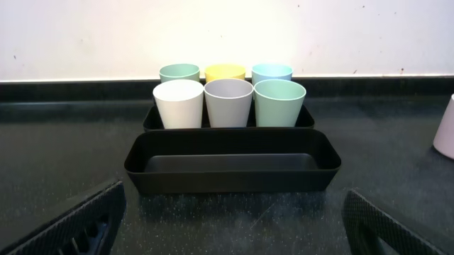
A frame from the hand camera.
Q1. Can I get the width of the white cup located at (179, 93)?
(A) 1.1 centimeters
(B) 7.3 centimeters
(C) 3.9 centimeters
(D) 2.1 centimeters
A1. B

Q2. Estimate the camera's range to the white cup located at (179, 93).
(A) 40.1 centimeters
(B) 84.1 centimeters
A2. A

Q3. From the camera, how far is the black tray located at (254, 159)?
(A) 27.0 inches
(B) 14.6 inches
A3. B

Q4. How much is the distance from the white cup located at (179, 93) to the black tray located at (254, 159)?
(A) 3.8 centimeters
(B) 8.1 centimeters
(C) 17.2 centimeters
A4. C

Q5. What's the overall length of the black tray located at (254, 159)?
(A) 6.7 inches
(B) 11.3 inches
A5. B

